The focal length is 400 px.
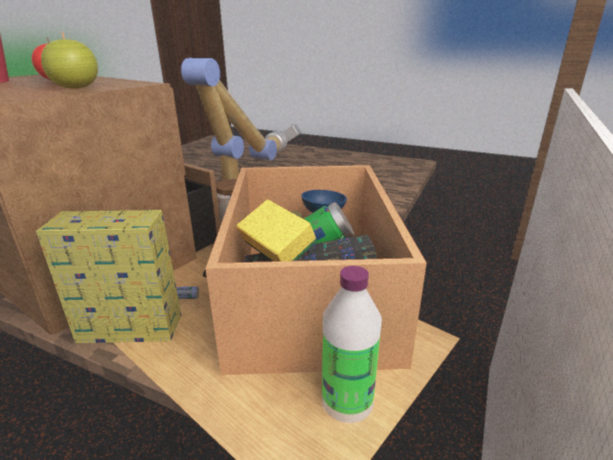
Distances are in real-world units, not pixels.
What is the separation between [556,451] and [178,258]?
0.683m

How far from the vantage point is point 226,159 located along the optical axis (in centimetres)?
101.8

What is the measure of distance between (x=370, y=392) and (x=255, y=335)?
0.158 meters

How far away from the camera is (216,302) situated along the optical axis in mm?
488

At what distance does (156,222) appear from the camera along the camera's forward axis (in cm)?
55.0

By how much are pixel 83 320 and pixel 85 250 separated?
12.1cm

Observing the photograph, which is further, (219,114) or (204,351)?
(219,114)

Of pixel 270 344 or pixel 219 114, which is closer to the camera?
pixel 270 344

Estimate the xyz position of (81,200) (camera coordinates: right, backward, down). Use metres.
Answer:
(-0.337, -0.599, -0.044)

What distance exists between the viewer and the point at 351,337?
416mm

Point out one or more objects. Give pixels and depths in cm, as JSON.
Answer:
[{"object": "bowl", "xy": [322, 197], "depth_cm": 77.3}, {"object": "box", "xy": [113, 274], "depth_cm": 54.6}, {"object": "bottle", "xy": [351, 349], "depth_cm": 42.3}, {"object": "sponge", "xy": [277, 233], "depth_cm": 56.7}]

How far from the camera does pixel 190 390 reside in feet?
1.706

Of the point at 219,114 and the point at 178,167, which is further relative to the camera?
the point at 219,114

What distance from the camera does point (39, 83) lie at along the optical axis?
0.680 m

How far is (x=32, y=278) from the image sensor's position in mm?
573

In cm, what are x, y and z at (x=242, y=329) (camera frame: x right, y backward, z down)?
(-8.1, -50.8, 12.6)

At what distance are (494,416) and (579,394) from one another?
33.35 inches

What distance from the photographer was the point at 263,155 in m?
1.144
